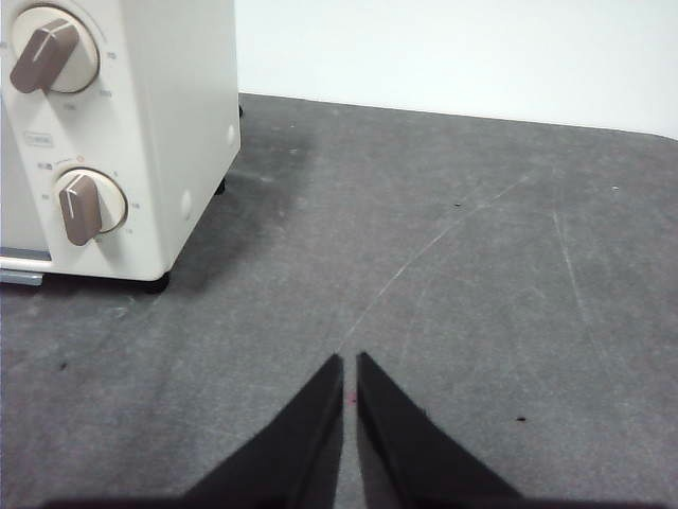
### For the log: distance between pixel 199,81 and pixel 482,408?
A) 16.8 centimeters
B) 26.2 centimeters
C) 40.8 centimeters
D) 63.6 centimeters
B) 26.2 centimeters

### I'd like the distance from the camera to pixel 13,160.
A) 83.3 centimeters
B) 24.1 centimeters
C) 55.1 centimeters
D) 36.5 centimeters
B) 24.1 centimeters

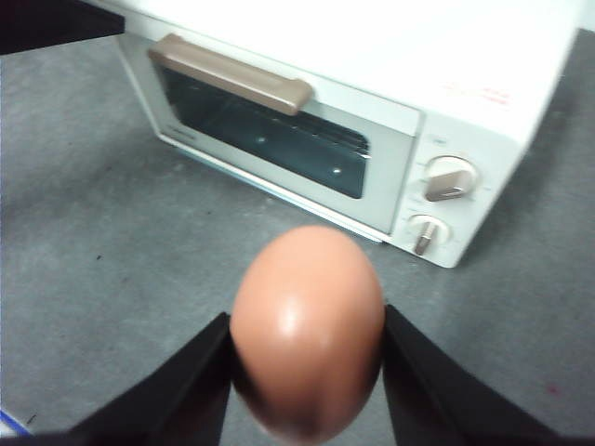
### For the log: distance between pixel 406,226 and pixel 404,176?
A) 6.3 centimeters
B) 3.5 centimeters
A) 6.3 centimeters

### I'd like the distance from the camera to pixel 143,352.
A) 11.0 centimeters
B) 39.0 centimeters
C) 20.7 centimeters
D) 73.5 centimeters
B) 39.0 centimeters

